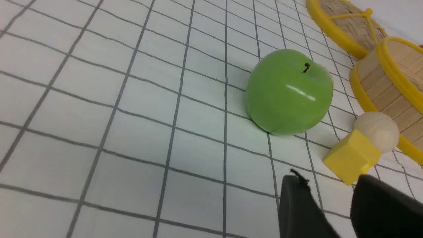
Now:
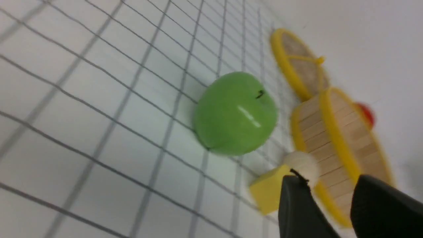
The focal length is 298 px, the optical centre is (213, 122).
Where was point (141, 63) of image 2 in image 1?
[182, 66]
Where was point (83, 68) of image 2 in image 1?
[132, 85]
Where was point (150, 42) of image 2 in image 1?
[186, 43]
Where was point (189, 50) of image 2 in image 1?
[224, 40]
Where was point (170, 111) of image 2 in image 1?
[222, 106]
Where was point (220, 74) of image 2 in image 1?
[261, 56]
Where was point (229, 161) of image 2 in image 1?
[295, 140]
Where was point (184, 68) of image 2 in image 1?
[224, 59]
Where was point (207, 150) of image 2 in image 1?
[268, 134]
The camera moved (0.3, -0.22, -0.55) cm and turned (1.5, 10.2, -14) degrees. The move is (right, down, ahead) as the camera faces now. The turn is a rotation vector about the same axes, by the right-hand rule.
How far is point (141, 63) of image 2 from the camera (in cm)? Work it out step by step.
In image 1: (182, 66)
Lens distortion: small
Without the rotation = (182, 66) rotated by (-1.5, -10.2, 14) degrees = (142, 60)
Shift in y = 60 - 63 = -3 px, too small to triangulate
Estimated depth ~ 29.1 cm
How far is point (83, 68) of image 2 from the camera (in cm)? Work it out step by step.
In image 1: (132, 85)
Lens distortion: small
Without the rotation = (132, 85) rotated by (-1.5, -10.2, 14) degrees = (84, 64)
Shift in y = 64 - 68 = -4 px, too small to triangulate
Estimated depth ~ 23.8 cm
